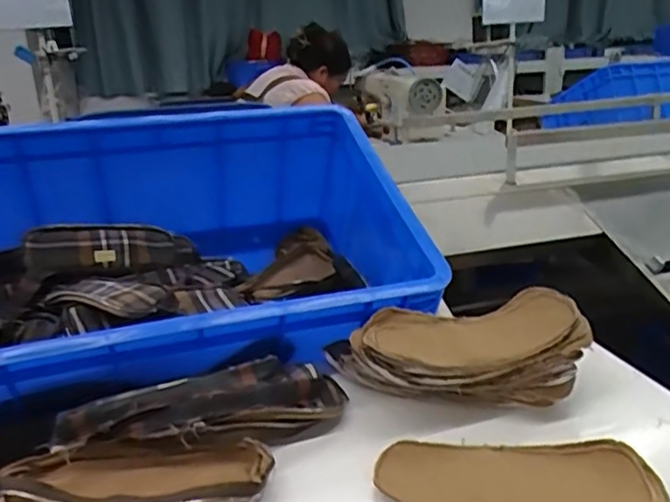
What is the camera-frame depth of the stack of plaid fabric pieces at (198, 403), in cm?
52.7
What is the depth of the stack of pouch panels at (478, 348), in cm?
58.0
